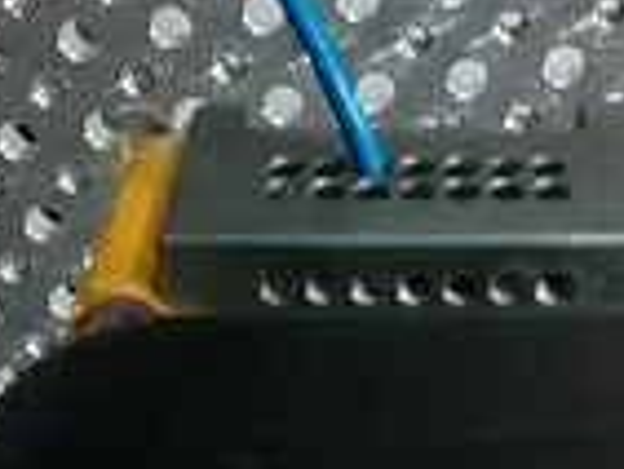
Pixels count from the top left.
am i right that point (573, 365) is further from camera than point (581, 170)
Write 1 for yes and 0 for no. 0
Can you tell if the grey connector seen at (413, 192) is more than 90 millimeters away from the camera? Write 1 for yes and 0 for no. 1
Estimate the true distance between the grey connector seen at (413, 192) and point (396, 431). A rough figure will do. 49 millimeters.
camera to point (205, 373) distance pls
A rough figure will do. 88 millimeters.
